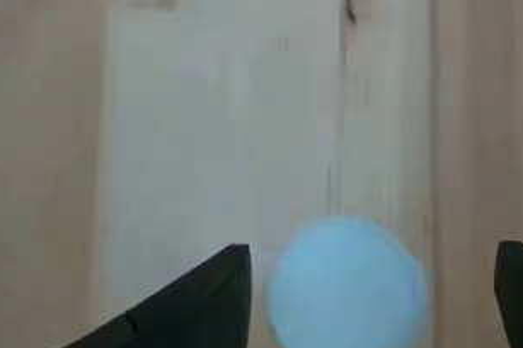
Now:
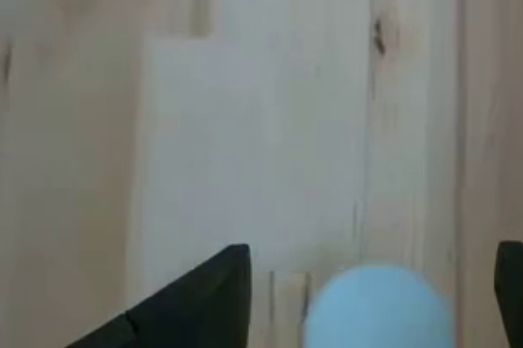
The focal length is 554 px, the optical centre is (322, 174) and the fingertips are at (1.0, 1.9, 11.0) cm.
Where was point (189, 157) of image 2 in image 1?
[156, 137]
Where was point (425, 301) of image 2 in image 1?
[397, 265]
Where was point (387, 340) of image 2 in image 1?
[357, 301]
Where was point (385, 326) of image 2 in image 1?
[355, 286]
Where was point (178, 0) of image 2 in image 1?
out of view
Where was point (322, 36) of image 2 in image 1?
[292, 8]
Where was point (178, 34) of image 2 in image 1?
[143, 8]
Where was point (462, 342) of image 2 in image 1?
[442, 319]
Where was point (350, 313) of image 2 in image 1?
[318, 280]
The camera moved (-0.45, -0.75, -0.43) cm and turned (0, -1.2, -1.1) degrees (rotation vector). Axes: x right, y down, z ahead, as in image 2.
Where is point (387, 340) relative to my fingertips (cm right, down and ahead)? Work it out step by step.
In image 1: (357, 301)
Lens distortion: small
With the camera's turn undone = (357, 301) rotated by (0, 1.2, 1.1) degrees = (366, 302)
Parallax in y = 302 - 340 = -38 px
Pixels from centre = 302 - 174 = 128 px
Depth = (focal length · move down - pixels from centre · move ahead) / parallax = (554 · (-0.75) - 128 · (-0.43)) / (-38) = (-415.5 - (-55.04)) / (-38) = -360.46 / (-38) = 9.5 cm
Right of the camera = (x - centre x) · depth / focal length = (387 - 322) · 9.5 / 554 = 1.1 cm
Down from the camera = (y - centre y) · depth / focal length = (340 - 174) · 9.5 / 554 = 2.8 cm
From the fingertips = (right, down, depth) - fingertips = (1.1, 2.8, 9.5) - (1.0, 1.9, 11.0) = (0.1, 0.9, -1.5) cm
Between the fingers? yes
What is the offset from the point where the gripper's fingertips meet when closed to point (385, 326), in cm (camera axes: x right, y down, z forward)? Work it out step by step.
In image 1: (355, 286)
Lens distortion: small
With the camera's turn undone = (355, 286) rotated by (0, 1.2, 1.1) degrees = (364, 287)
Parallax in y = 287 - 326 = -39 px
Pixels from centre = 287 - 174 = 113 px
Depth = (focal length · move down - pixels from centre · move ahead) / parallax = (554 · (-0.75) - 113 · (-0.43)) / (-39) = (-415.5 - (-48.59)) / (-39) = -366.91 / (-39) = 9.4 cm
Right of the camera = (x - centre x) · depth / focal length = (385 - 322) · 9.4 / 554 = 1.1 cm
Down from the camera = (y - centre y) · depth / focal length = (326 - 174) · 9.4 / 554 = 2.6 cm
From the fingertips = (right, down, depth) - fingertips = (1.1, 2.6, 9.4) - (1.0, 1.9, 11.0) = (0.1, 0.7, -1.6) cm
Between the fingers? yes
